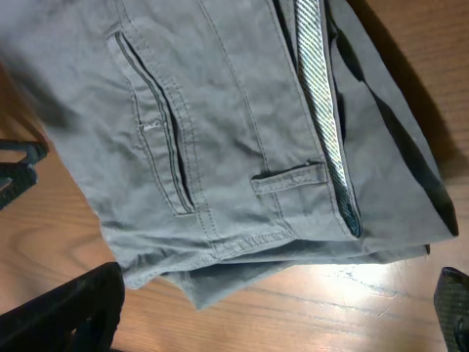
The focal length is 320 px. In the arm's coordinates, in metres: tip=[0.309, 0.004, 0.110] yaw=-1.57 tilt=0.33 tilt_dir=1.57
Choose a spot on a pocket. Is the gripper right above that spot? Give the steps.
Pocket: pixel (157, 122)
Where the gripper would land: (338, 165)
Gap right in the picture ≈ -0.131 m
Gap up in the picture ≈ 0.012 m
Picture right, in the arm's axes = (cos(yaw), sin(yaw)) = (cos(-1.57), sin(-1.57)) = (0.001, -1.000)
Picture up, in the arm's axes = (-sin(yaw), cos(yaw)) = (1.000, 0.001)
Move = gap right * picture right + gap up * picture up = -0.131 * (0.001, -1.000) + 0.012 * (1.000, 0.001) = (0.012, 0.131) m
New position = tip + move = (0.309, 0.004) + (0.012, 0.131) = (0.321, 0.135) m
Distance to move = sqrt(0.012^2 + 0.131^2) = 0.132 m
Lined up (within 0.02 m)? 0.132 >= 0.02, so no
